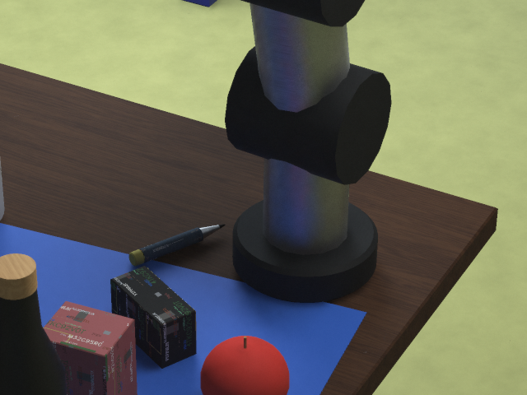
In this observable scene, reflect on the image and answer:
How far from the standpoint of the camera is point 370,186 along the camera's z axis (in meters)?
1.726

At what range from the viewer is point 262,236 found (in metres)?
1.591

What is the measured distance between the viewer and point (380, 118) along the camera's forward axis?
1.532 metres

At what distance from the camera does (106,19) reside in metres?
3.491

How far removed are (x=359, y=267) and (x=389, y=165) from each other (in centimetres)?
150.7

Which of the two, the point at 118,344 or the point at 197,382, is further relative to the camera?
the point at 197,382

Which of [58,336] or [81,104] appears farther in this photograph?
[81,104]

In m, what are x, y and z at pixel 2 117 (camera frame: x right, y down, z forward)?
(-0.264, -0.081, 1.825)

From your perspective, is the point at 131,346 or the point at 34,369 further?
the point at 131,346

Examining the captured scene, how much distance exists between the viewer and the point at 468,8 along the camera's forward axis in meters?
3.544

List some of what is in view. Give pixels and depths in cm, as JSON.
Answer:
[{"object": "marker", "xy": [171, 244], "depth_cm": 162.1}]

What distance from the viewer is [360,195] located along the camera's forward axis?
5.619ft

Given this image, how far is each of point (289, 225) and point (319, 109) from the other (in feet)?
0.416

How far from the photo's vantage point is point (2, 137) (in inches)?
70.60

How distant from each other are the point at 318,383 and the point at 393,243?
215mm

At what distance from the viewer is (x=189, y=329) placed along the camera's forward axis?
1488 mm

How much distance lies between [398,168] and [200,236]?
4.767 feet

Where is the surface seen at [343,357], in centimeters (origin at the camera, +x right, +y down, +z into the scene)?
(6.7, 13.4, 150.8)
